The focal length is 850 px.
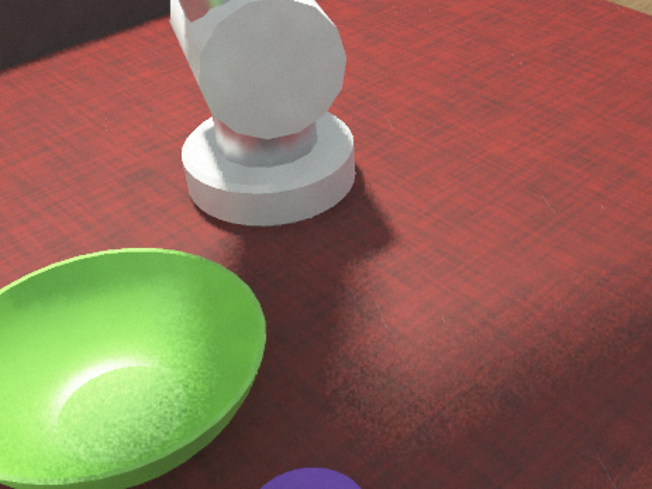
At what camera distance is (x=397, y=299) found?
530 millimetres

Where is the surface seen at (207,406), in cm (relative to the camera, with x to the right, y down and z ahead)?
(-6.3, 8.7, 46.2)

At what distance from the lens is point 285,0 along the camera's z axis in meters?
0.513

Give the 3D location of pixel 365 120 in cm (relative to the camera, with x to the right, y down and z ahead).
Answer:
(3.3, -10.3, 70.9)

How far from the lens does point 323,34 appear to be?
0.532m

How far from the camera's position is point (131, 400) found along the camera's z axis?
47.4cm

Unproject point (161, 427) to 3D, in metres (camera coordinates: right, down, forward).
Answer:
(-0.087, 0.097, 0.457)

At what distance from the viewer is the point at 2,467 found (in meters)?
0.419

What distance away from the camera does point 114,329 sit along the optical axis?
50.6 cm

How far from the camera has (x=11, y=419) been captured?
18.06 inches

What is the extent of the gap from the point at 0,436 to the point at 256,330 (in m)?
0.138

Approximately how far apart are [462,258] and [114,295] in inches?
8.66

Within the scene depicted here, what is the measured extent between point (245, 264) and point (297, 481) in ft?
0.643

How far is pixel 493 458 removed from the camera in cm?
42.8

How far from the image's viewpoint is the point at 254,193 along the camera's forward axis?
57.8cm
